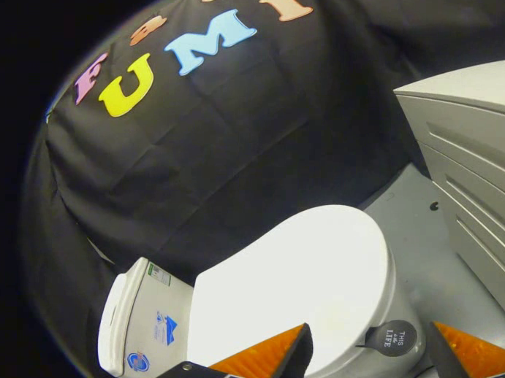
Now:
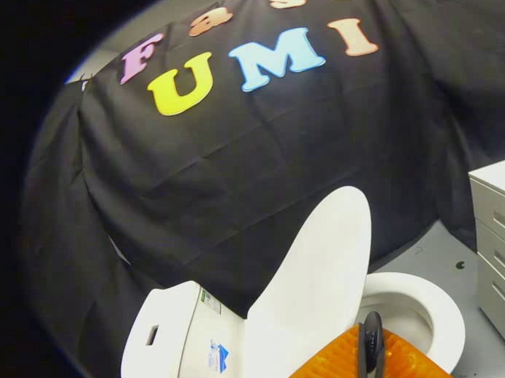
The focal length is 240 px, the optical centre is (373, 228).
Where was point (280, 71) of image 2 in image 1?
[213, 50]
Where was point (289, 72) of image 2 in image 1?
[221, 48]
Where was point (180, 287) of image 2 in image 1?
[133, 266]
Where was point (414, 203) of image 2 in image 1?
[376, 150]
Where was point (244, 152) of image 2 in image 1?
[190, 128]
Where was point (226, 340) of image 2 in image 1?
[174, 312]
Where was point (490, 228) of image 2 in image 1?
[432, 146]
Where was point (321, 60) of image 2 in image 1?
[252, 31]
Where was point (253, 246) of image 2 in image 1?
[216, 219]
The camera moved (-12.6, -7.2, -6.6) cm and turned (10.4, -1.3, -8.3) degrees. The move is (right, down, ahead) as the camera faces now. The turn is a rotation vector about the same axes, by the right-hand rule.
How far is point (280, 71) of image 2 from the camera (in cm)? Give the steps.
Same point in image 1: (213, 50)
Lens distortion: too large to triangulate
Estimated depth ≈ 73.3 cm
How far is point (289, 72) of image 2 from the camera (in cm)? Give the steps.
Same point in image 1: (221, 48)
Lens distortion: too large to triangulate
Estimated depth ≈ 74.9 cm
